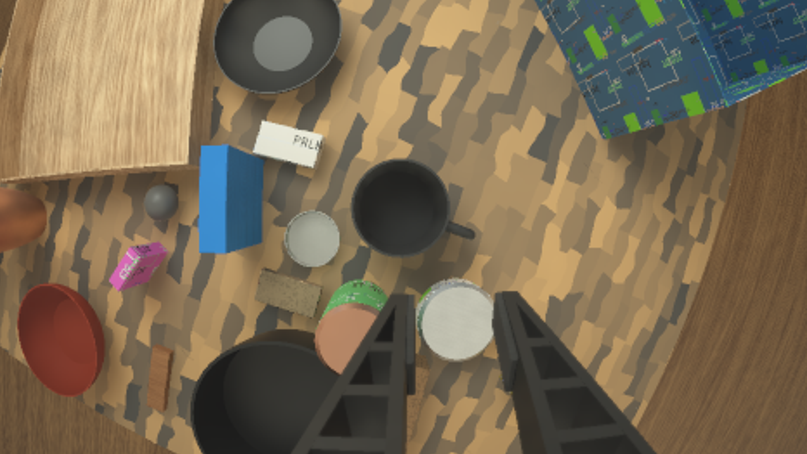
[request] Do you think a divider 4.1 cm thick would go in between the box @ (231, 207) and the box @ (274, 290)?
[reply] No
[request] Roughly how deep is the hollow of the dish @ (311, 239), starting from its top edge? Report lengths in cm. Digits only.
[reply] 0.7
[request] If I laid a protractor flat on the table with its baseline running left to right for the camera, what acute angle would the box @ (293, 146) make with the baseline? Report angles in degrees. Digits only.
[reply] 15
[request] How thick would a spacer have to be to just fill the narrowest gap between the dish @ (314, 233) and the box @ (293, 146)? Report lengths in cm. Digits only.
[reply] 4.3
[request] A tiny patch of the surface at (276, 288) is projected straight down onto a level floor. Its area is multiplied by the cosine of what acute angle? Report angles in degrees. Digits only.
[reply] 0
